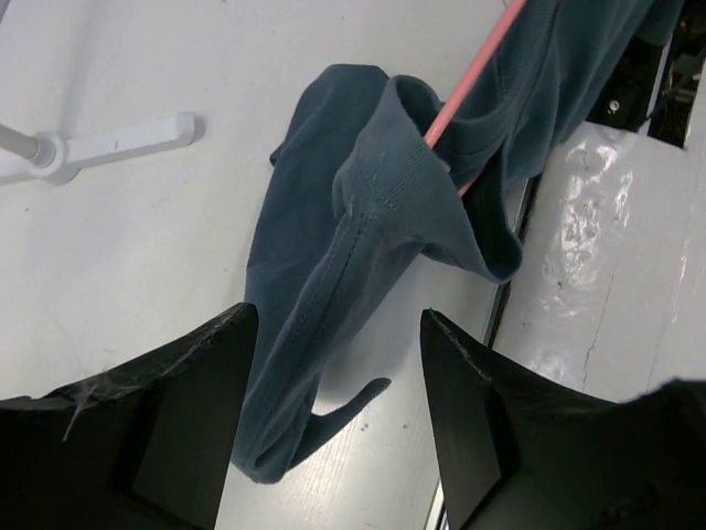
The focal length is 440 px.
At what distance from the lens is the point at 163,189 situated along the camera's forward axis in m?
0.502

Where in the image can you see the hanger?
(473,75)

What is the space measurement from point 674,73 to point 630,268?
214mm

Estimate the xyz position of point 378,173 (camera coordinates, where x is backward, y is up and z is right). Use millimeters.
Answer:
(-148, 32, 9)

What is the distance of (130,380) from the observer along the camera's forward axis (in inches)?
3.25

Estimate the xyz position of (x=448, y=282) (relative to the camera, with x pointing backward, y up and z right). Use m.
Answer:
(-0.447, -0.013, 0.098)

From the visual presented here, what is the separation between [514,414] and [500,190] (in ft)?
0.544

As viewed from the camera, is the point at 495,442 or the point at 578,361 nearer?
the point at 495,442

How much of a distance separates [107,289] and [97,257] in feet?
0.134

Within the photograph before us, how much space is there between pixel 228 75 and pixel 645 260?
49.8cm

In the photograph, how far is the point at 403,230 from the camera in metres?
0.156

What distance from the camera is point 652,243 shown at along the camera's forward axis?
426mm

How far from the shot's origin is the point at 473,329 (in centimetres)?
43.8

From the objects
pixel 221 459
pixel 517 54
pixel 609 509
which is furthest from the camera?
pixel 517 54

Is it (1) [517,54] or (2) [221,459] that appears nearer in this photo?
(2) [221,459]

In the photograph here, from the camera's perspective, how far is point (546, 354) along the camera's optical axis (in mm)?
425

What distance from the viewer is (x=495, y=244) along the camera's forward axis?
0.732ft

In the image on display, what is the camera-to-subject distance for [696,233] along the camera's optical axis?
0.424m
